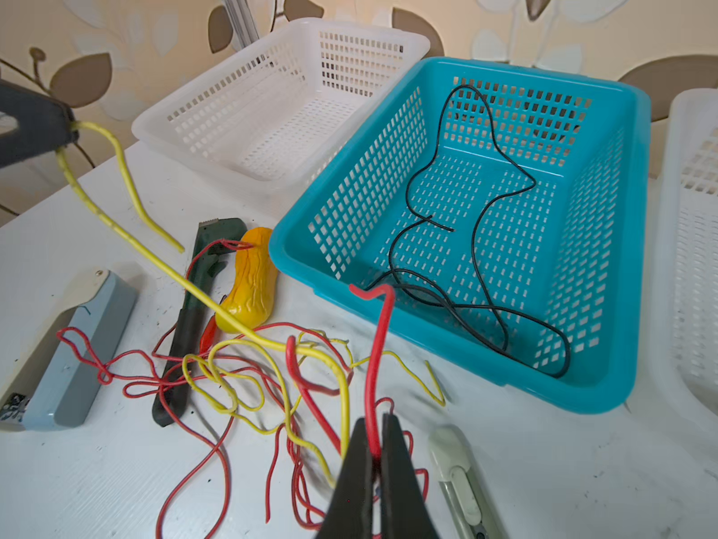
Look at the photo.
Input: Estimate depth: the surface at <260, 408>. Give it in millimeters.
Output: 286 millimeters.
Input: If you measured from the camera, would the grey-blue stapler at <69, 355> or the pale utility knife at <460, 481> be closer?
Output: The pale utility knife.
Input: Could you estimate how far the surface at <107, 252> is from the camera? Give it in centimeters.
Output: 42.1 centimeters.
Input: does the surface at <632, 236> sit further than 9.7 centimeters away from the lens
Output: Yes.
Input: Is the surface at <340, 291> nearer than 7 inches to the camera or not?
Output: No.
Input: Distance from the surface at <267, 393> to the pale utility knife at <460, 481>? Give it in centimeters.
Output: 17.9 centimeters.
